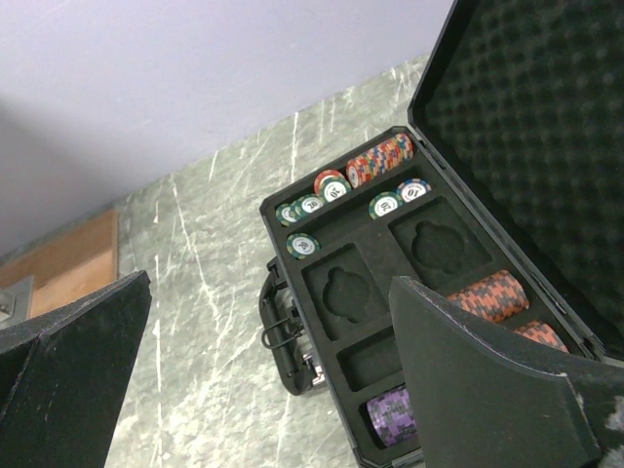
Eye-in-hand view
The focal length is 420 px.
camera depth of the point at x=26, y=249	77cm
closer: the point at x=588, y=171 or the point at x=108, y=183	the point at x=588, y=171
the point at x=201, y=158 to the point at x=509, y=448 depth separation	64cm
